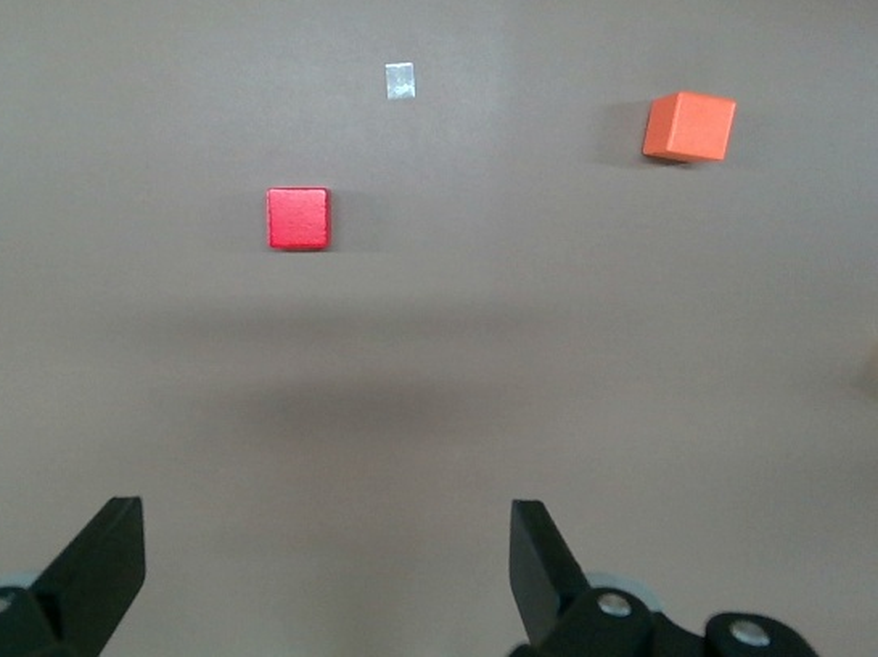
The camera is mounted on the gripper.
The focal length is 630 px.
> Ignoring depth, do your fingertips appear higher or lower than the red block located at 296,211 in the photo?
lower
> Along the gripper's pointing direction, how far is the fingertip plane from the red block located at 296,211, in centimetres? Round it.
about 35 cm
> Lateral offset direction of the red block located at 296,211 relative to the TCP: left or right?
left
